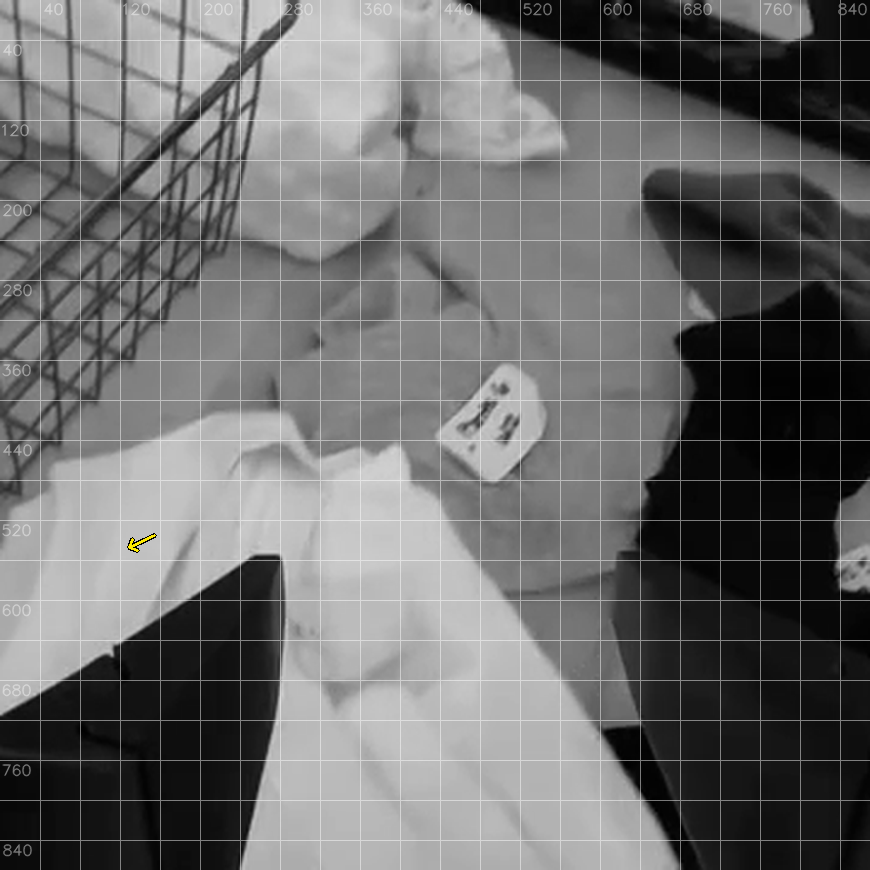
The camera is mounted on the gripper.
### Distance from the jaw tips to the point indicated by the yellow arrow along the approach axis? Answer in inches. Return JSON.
{"estimate_in": 5.3}

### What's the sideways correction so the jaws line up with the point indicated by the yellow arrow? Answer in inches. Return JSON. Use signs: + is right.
{"right_in": -3.6}

